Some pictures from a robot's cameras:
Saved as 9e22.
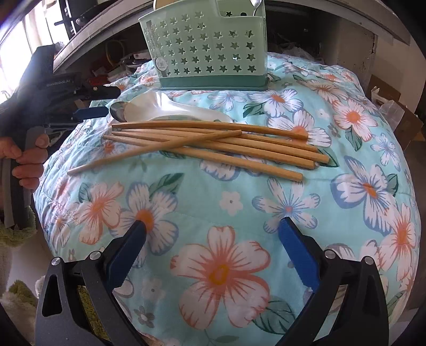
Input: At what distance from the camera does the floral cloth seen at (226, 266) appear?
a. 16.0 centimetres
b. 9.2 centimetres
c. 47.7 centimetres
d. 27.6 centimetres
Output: b
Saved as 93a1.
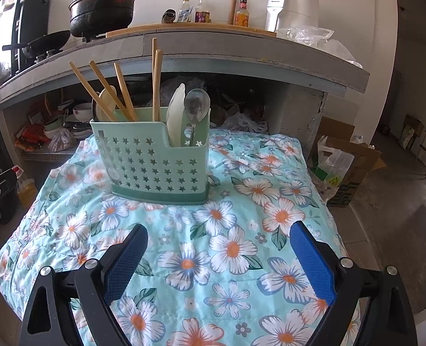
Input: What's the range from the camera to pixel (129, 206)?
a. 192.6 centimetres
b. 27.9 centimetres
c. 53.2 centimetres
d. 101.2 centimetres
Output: b
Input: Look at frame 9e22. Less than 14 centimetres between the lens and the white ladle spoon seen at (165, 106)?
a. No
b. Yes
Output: a
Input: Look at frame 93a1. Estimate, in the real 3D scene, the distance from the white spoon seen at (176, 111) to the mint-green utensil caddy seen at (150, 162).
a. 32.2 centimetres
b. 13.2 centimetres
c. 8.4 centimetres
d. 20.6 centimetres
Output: c
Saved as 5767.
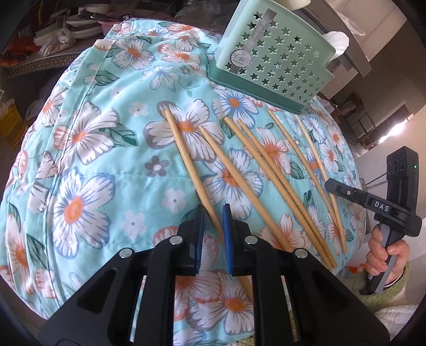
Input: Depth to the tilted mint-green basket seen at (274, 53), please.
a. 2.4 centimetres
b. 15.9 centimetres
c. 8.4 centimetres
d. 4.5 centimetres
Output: b
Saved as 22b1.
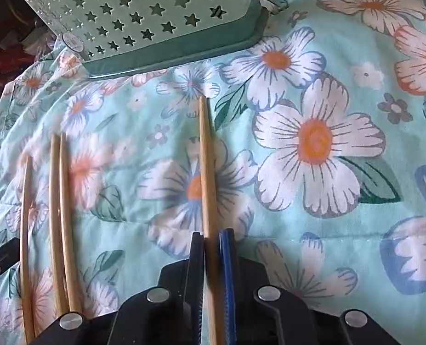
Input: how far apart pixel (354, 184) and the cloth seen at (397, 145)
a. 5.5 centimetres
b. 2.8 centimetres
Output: b
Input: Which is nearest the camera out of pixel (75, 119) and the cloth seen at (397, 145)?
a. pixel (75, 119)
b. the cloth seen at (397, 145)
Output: b
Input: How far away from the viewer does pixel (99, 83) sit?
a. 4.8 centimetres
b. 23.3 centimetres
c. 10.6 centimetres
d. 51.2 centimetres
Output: b
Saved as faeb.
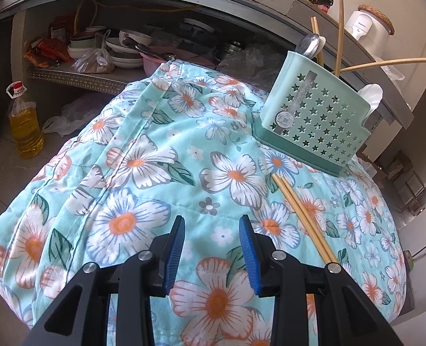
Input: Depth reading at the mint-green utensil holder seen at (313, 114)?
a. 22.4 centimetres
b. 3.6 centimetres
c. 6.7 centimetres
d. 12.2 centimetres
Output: a
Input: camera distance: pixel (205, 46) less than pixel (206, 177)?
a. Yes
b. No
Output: b
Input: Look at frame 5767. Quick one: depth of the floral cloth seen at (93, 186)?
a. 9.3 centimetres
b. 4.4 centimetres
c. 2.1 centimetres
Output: a
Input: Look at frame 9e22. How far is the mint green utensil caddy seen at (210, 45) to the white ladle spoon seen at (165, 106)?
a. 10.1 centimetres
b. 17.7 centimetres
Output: a
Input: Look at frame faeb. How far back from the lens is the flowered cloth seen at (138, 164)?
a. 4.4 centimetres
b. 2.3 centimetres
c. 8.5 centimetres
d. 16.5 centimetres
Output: d
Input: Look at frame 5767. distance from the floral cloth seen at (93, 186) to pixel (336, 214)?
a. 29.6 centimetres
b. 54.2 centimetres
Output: a
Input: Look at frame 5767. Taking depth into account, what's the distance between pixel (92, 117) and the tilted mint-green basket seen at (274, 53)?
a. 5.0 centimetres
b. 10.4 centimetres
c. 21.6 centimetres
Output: c
